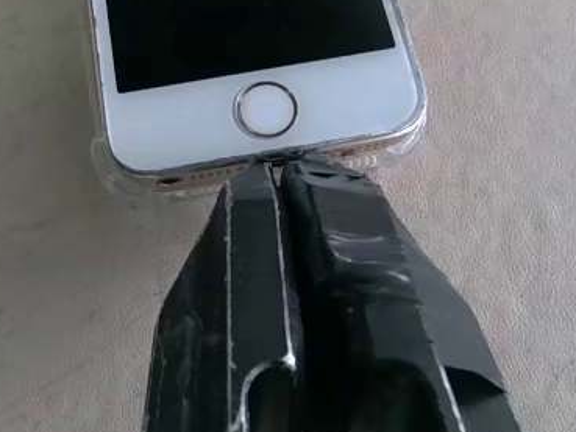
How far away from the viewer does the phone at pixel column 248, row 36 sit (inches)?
I'd estimate 4.3 in.
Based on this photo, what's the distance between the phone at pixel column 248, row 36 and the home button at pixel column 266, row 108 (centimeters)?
I'd say 1.4 cm.
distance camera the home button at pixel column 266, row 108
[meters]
I'd say 0.108 m.
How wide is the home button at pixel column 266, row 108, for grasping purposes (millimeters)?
Maybe 11 mm.
